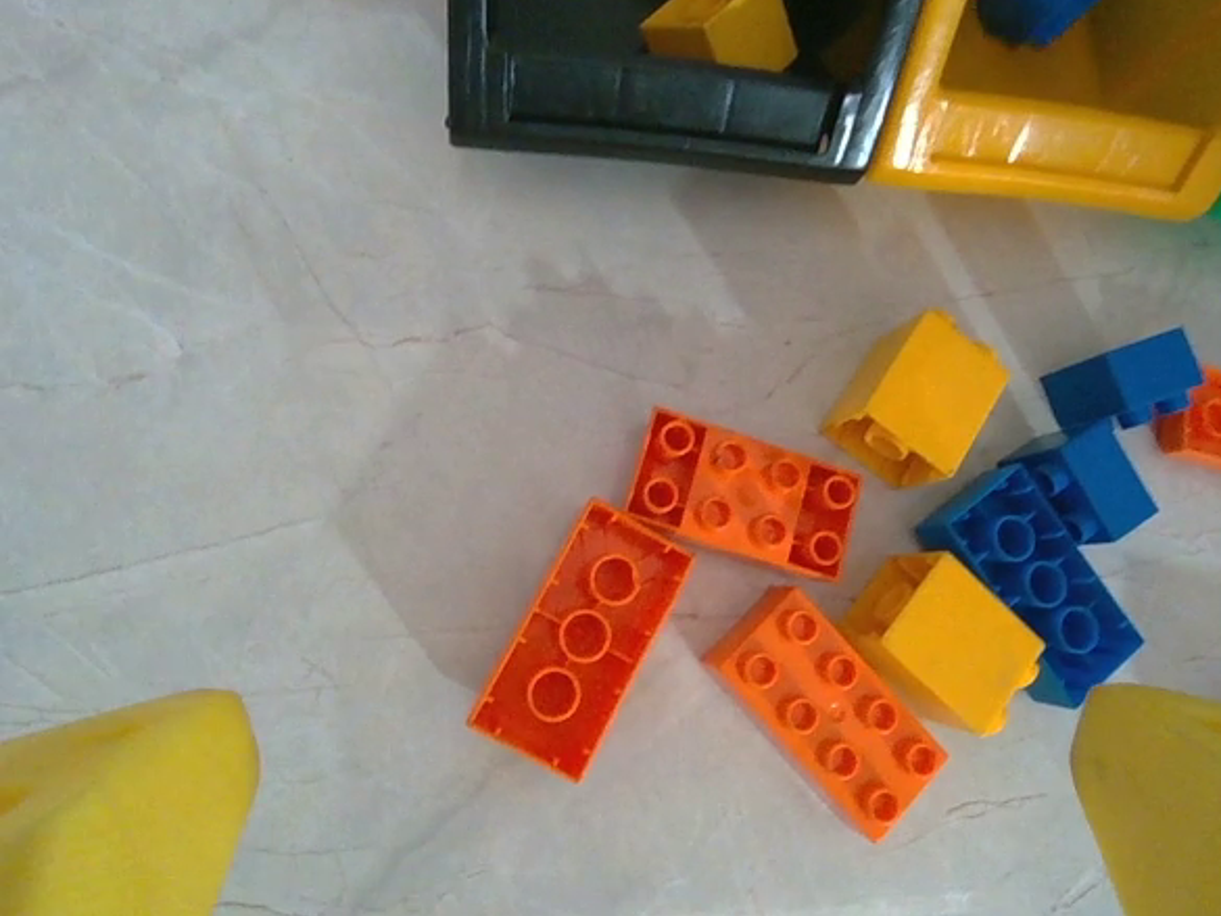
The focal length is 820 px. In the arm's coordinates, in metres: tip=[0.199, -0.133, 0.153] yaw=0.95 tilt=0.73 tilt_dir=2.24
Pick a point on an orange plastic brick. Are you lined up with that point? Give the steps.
Orange plastic brick: at (549, 702)
Where the gripper would land if lowered vertically: (545, 672)
Error right in the image ≈ 0.001 m
Error up in the image ≈ -0.007 m
Image right, in the arm's axes = (cos(yaw), sin(yaw)) = (cos(0.95), sin(0.95)) = (0.582, 0.813)
Image up, in the arm's axes = (-sin(yaw), cos(yaw)) = (-0.813, 0.582)
Move = error right × image right + error up × image up = 0.001 × (0.582, 0.813) + (-0.007) × (-0.813, 0.582) = (0.006, -0.003) m
New position = tip + move = (0.199, -0.133) + (0.006, -0.003) = (0.205, -0.136) m
Length of the move = √(0.006² + (-0.003)²) = 0.007 m
Lined up (within 0.02 m)? 0.007 < 0.02, so yes
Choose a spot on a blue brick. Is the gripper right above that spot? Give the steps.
Blue brick: at (998, 524)
Where the gripper would land if lowered vertically: (545, 672)
Error right in the image ≈ 0.128 m
Error up in the image ≈ 0.039 m
Image right, in the arm's axes = (cos(yaw), sin(yaw)) = (cos(0.95), sin(0.95)) = (0.582, 0.813)
Image up, in the arm's axes = (-sin(yaw), cos(yaw)) = (-0.813, 0.582)
Move = error right × image right + error up × image up = 0.128 × (0.582, 0.813) + 0.039 × (-0.813, 0.582) = (0.043, 0.127) m
New position = tip + move = (0.199, -0.133) + (0.043, 0.127) = (0.242, -0.006) m
Length of the move = √(0.043² + 0.127²) = 0.134 m
Lined up (within 0.02 m)? 0.134 ≥ 0.02, so no
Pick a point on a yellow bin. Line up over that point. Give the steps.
Yellow bin: at (1100, 136)
Where the gripper would land if lowered vertically: (545, 672)
Error right in the image ≈ 0.160 m
Error up in the image ≈ 0.153 m
Image right, in the arm's axes = (cos(yaw), sin(yaw)) = (cos(0.95), sin(0.95)) = (0.582, 0.813)
Image up, in the arm's axes = (-sin(yaw), cos(yaw)) = (-0.813, 0.582)
Move = error right × image right + error up × image up = 0.160 × (0.582, 0.813) + 0.153 × (-0.813, 0.582) = (-0.031, 0.219) m
New position = tip + move = (0.199, -0.133) + (-0.031, 0.219) = (0.168, 0.086) m
Length of the move = √((-0.031)² + 0.219²) = 0.221 m
Lined up before the move (within 0.02 m)? 0.221 ≥ 0.02, so no
